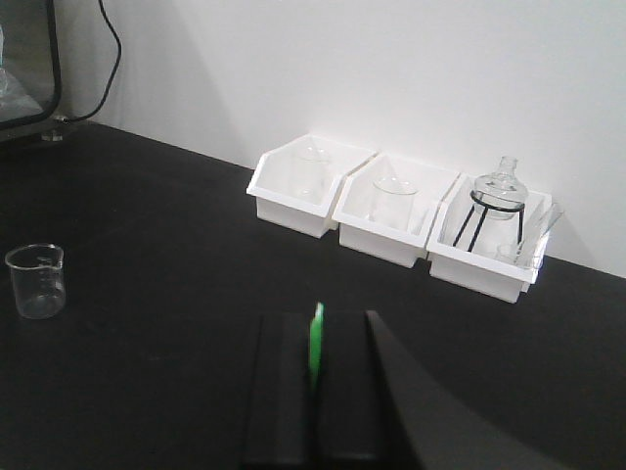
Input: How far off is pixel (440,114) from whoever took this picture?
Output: The depth is 87.4 centimeters.
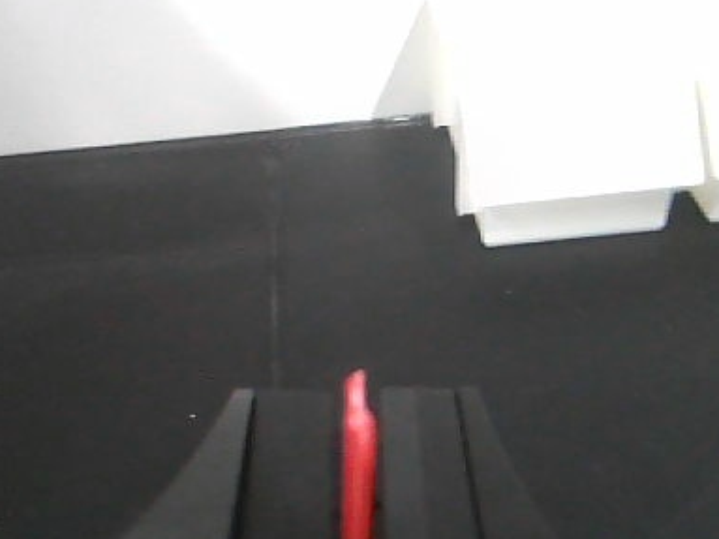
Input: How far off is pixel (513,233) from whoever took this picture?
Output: The depth is 65.4 centimeters.
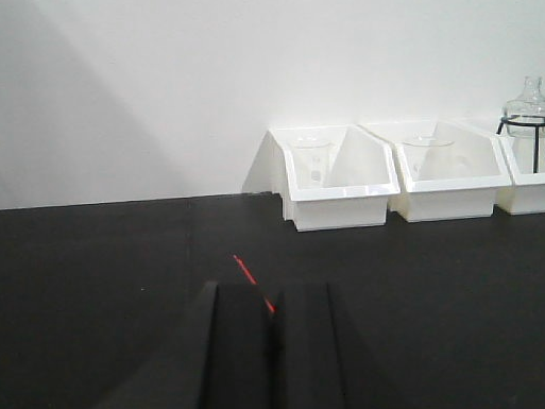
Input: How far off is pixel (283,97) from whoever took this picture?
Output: The depth is 88.5 centimeters.
